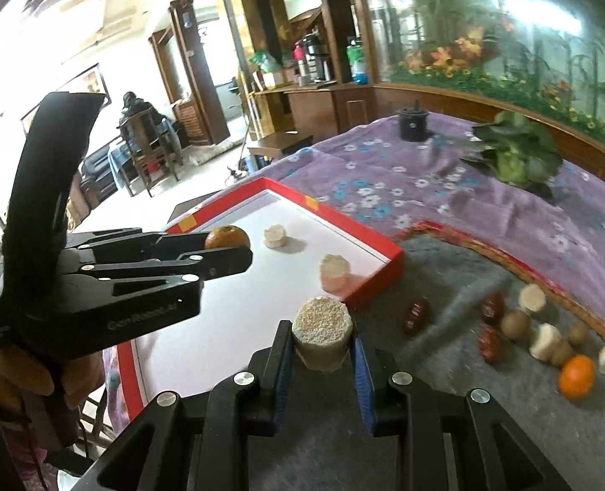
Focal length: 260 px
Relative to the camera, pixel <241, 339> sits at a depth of 0.20 meters.
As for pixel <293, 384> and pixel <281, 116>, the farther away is pixel <281, 116>.
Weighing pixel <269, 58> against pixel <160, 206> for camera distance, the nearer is pixel <269, 58>.
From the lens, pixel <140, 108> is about 2.13 meters away.
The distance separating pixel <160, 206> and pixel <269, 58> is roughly 1.71 meters.
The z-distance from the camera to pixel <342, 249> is 0.26 meters.
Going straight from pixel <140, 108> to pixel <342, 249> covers 3.01 meters.
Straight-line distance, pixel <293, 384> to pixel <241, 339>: 0.06 meters.
